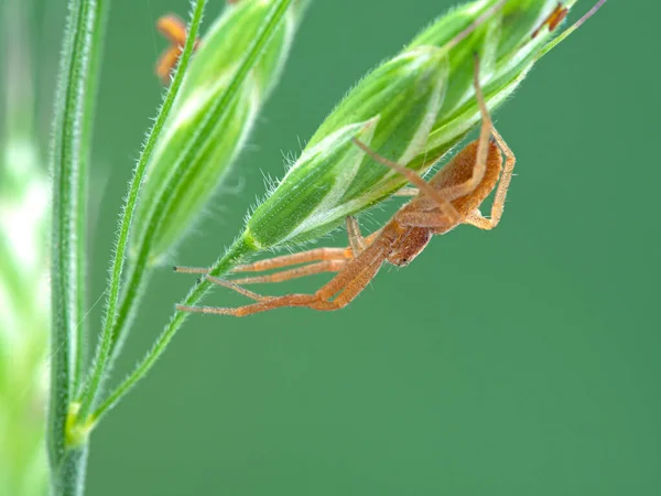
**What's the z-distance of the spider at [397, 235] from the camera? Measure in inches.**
Approx. 2.0 inches

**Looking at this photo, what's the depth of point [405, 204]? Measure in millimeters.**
Approx. 51 millimeters

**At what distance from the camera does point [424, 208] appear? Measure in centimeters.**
Approx. 5.0 centimeters

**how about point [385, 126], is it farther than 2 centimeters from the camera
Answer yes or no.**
Yes

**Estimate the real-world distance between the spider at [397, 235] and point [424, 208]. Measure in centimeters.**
Approx. 0.2 centimeters

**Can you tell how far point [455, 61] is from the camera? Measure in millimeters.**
Approx. 40 millimeters

